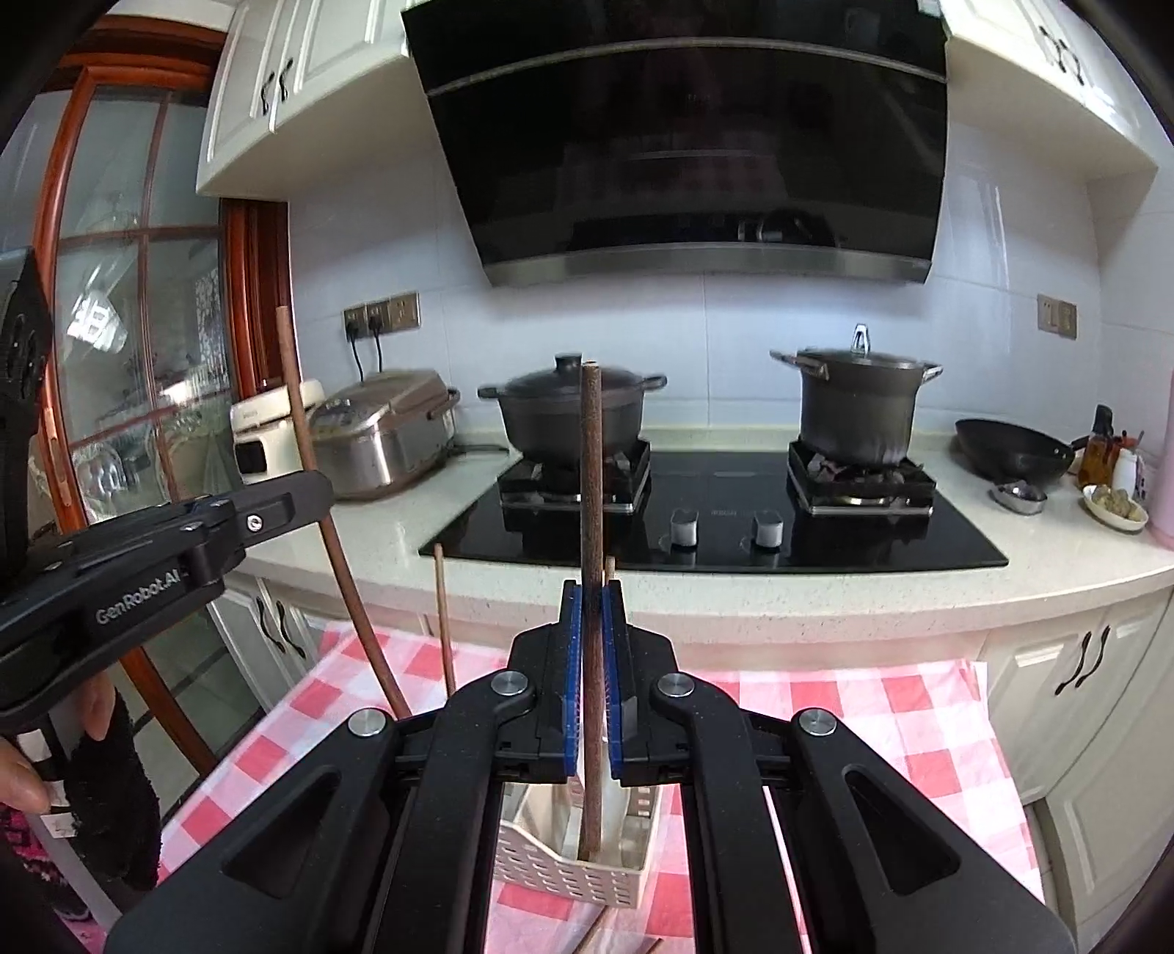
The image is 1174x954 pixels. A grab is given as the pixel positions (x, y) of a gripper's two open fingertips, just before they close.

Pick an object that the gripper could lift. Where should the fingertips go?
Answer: [[744, 539], [786, 539]]

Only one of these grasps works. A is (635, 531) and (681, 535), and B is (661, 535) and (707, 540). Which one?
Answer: B

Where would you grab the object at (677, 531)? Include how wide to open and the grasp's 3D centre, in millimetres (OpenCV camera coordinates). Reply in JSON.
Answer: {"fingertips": [[664, 536], [704, 539]], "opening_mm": 50, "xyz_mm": [116, 65, 547]}

